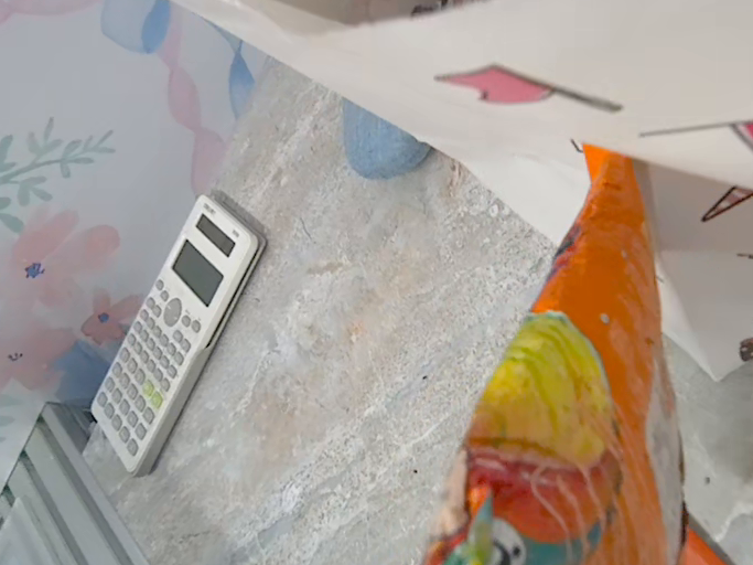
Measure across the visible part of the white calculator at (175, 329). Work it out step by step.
True size: about 16.8 cm
Opposite edges: (115, 448), (235, 212)
Apparent size = sqrt((235 - 115)^2 + (448 - 212)^2) = 265 px
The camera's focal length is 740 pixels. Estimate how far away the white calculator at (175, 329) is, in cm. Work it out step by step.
Distance from the camera = focal length * true size / apparent size = 740 * 16.8 / 265 = 46.9 cm
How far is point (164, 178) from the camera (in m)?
0.597
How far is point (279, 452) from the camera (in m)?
0.431
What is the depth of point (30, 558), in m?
0.545
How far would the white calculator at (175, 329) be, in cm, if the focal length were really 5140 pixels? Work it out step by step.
Distance from the camera = focal length * true size / apparent size = 5140 * 16.8 / 265 = 325.9 cm
